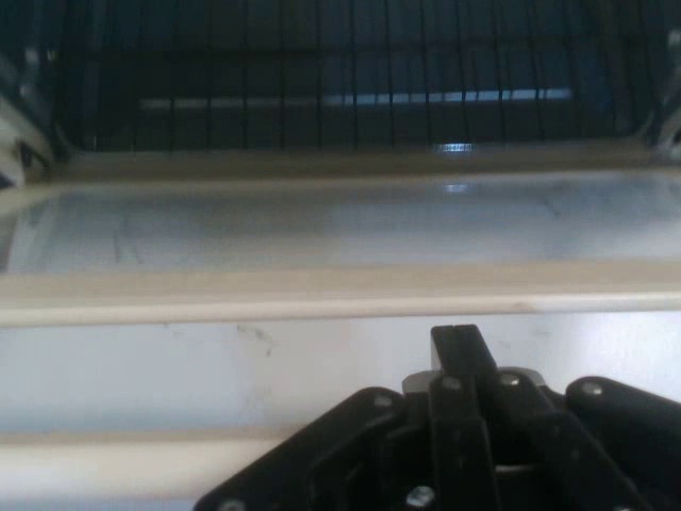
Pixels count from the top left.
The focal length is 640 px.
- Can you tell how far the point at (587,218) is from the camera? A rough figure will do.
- Approx. 0.45m
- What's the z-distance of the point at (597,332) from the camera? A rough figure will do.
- Approx. 0.45m
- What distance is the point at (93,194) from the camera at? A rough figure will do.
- Approx. 0.45m
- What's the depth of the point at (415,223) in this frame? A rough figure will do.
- Approx. 0.46m
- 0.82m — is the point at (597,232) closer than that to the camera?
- Yes
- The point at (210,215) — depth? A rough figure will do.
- Approx. 0.46m
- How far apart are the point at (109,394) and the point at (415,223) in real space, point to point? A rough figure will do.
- Approx. 0.24m
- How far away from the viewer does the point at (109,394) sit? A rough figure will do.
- Approx. 0.43m
